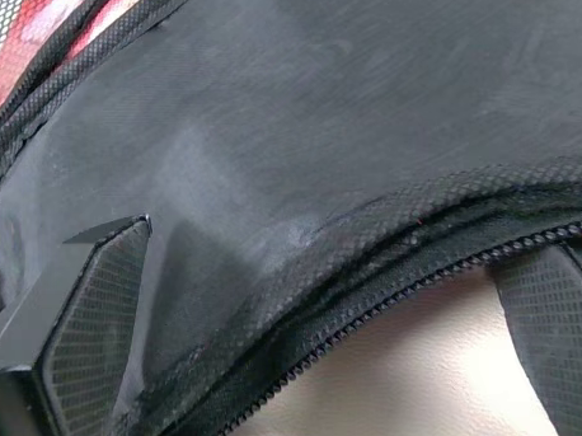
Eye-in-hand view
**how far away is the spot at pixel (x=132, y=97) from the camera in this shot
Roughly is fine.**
approx. 14 cm

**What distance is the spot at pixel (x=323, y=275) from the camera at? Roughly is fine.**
approx. 8 cm

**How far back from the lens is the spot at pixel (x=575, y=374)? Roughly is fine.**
approx. 8 cm

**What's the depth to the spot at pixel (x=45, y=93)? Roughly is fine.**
approx. 15 cm

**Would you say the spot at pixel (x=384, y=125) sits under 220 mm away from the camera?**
yes

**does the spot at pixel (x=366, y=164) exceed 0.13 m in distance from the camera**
no

